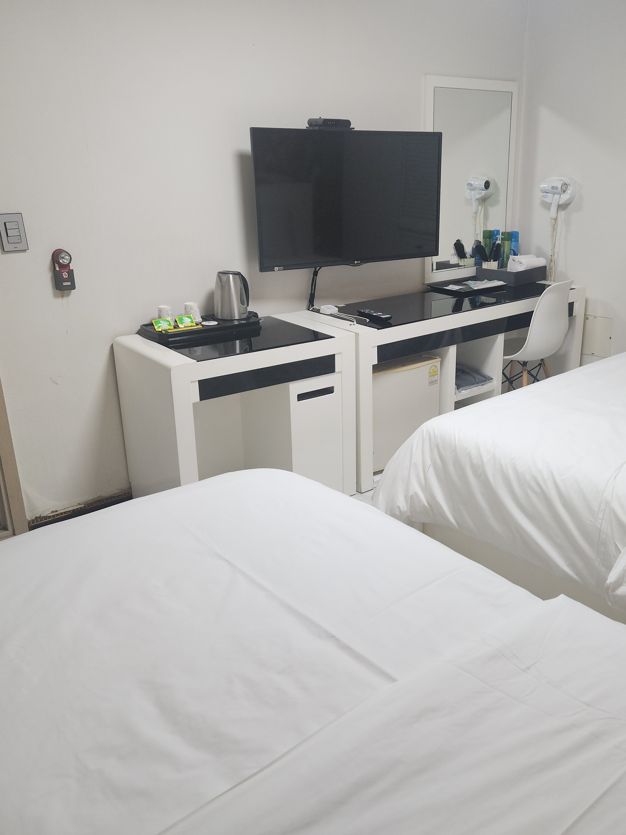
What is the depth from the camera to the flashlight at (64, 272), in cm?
270.9
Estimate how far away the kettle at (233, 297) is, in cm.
309.9
